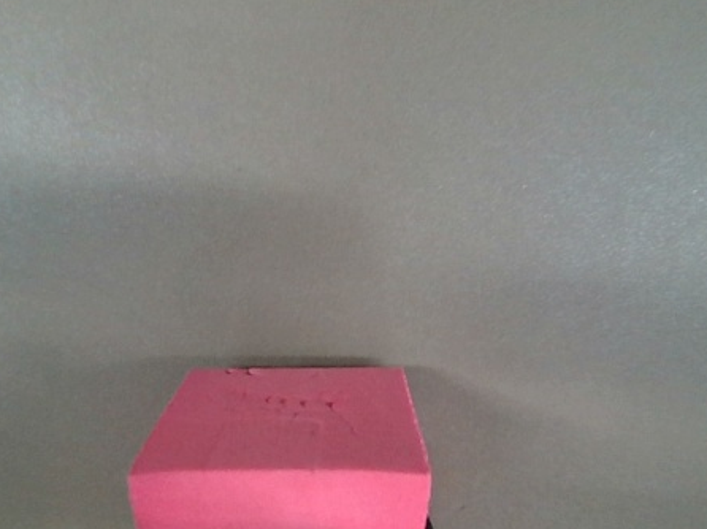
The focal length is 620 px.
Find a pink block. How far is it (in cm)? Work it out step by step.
Location: (281, 482)
Opposite edges: (137, 525), (424, 525)
Size in pixels = 424 − 137 = 287 px
Real size ≈ 5.8 cm
Depth = focal length × real size / size in pixels = 620 × 5.8 / 287 = 12.5 cm
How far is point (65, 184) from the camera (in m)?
0.19
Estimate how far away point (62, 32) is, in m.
0.18
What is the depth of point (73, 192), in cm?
19.0
